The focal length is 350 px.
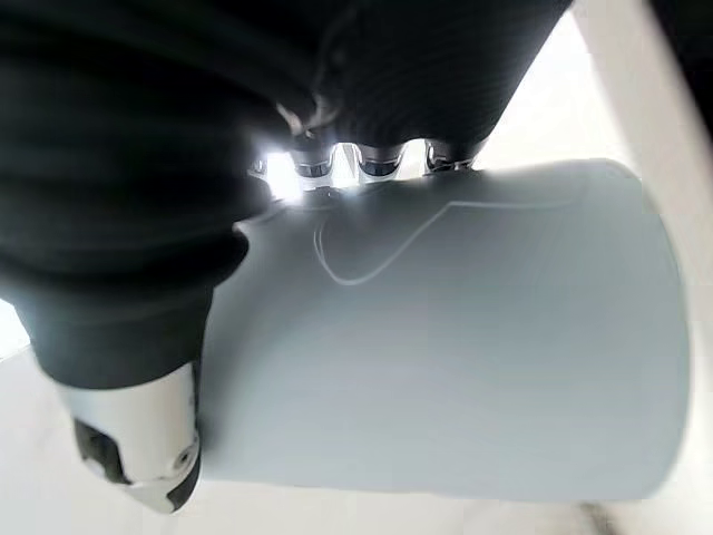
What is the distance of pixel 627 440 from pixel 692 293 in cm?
21.0

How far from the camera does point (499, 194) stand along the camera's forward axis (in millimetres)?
91

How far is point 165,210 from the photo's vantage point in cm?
5.1

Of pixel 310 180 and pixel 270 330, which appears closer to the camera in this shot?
pixel 270 330

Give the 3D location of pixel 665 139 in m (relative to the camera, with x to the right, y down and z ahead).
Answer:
(0.202, -0.090, 0.216)

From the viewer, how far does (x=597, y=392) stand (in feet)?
0.259

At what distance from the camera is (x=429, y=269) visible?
8.8 cm

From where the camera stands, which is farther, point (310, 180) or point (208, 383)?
point (310, 180)

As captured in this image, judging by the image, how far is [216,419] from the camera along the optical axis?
0.308 ft

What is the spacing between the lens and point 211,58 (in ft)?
0.149

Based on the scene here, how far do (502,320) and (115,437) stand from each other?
87mm

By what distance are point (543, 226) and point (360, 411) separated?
0.064 metres

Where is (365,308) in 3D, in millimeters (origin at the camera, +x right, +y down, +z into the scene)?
(7, 6, 87)

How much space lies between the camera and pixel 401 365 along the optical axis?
0.279 feet

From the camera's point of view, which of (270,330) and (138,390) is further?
(270,330)

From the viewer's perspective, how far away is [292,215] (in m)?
0.100

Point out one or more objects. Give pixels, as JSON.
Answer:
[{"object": "mug", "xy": [468, 333]}]
